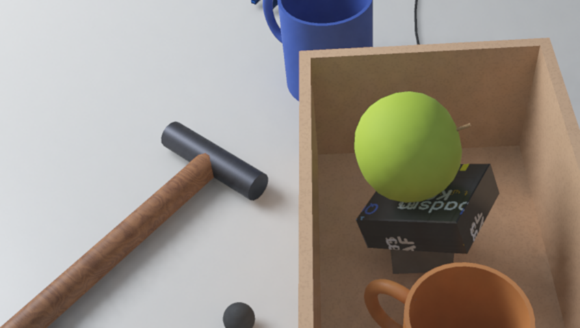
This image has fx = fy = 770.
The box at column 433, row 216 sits 21.4 inches from the camera.
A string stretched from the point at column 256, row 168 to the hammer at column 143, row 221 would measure 4.2 inches.
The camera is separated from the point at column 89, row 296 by 24.9 inches.
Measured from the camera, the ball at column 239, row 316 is 22.9 inches away.
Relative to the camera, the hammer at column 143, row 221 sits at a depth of 25.6 inches.
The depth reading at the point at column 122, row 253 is 25.1 inches.
